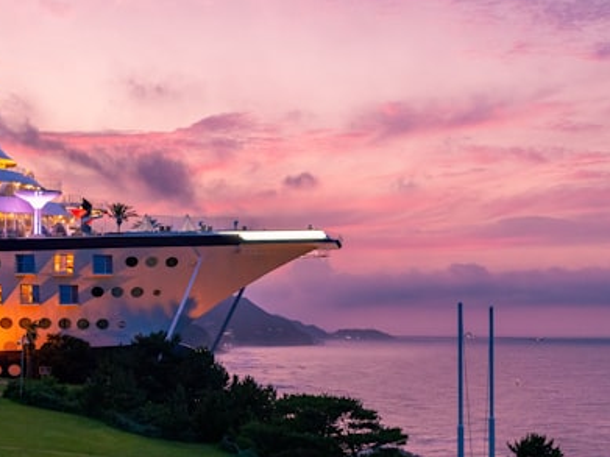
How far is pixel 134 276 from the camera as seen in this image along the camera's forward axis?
5397 cm

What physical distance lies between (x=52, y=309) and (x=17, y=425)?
631 inches

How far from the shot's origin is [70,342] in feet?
171

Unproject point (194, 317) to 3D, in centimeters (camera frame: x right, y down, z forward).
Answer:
(-617, 495, 5662)

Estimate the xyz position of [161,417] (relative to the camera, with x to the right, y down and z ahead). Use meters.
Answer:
(-6.39, 8.42, 45.22)

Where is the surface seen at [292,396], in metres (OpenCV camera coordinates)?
(-0.41, 4.89, 30.08)

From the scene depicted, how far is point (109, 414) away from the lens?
44.7 meters

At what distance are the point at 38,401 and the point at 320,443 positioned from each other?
67.1ft

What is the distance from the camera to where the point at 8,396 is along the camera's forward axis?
45.1 metres

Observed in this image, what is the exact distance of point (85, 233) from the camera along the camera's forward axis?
178 ft

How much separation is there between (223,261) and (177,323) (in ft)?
14.4

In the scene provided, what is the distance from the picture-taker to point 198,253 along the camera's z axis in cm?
5335

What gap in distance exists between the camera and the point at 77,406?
147 feet

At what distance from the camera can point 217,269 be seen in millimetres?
54084

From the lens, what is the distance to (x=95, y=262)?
53.6m
